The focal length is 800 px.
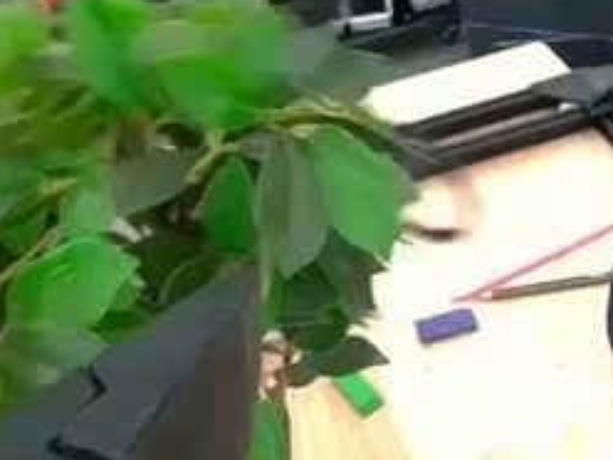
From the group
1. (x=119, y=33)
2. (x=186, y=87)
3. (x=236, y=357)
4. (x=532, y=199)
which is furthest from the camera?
(x=532, y=199)

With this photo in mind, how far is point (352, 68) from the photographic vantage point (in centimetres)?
27.3

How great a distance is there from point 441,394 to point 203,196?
421 mm

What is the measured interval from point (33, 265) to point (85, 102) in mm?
67

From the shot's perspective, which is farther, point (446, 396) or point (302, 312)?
point (446, 396)

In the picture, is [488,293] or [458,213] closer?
[488,293]

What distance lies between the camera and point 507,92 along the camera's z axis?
33.82 inches

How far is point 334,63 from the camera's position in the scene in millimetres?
268

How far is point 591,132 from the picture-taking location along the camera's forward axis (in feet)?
2.648

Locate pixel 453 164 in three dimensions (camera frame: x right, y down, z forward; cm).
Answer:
(15.1, -6.8, 81.0)

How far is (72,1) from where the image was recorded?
0.257 meters

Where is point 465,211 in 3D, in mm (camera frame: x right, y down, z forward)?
(154, -19, 763)

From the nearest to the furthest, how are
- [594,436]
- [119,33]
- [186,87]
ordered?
1. [186,87]
2. [119,33]
3. [594,436]

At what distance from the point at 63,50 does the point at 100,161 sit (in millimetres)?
55

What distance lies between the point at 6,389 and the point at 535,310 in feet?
1.702

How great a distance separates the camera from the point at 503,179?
2.575 ft

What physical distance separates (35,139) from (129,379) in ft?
0.653

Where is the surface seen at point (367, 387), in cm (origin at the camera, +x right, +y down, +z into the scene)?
(4.9, 12.2, 63.8)

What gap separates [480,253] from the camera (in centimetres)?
71.9

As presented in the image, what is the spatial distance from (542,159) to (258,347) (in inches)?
29.11

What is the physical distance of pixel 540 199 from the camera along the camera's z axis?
75.3 centimetres

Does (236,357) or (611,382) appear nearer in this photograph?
(236,357)

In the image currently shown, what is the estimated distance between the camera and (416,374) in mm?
639
